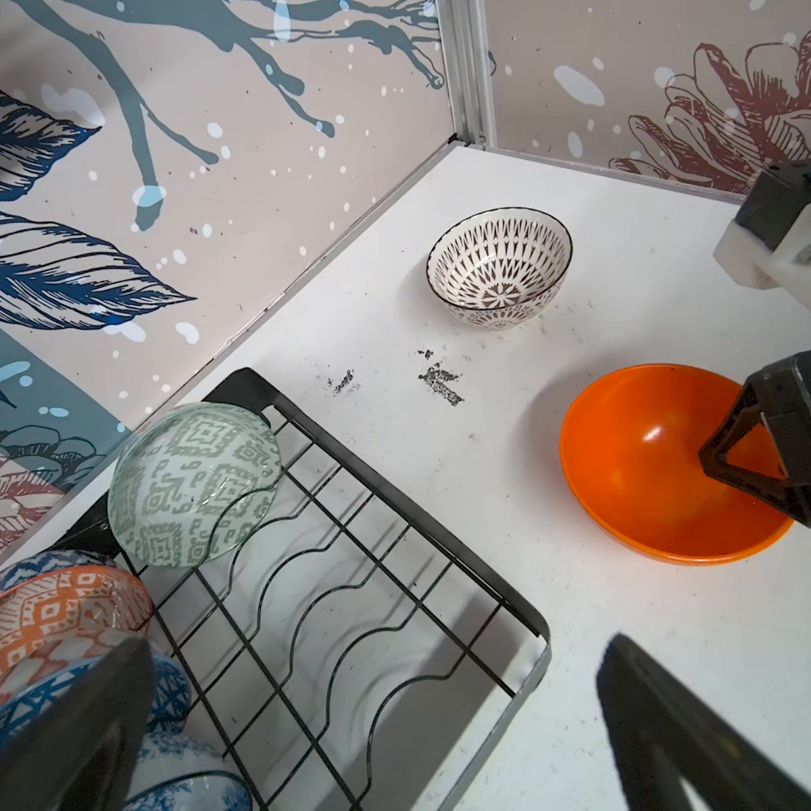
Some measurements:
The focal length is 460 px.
### Is a left pan the correct fix for the blue-white floral bowl at (182, 779) being off-centre?
yes

### With sorted(objs, key=lambda o: -o.x), would the grey-white bowl at (192, 484) appear before or after a detection at the image's centre column?
after

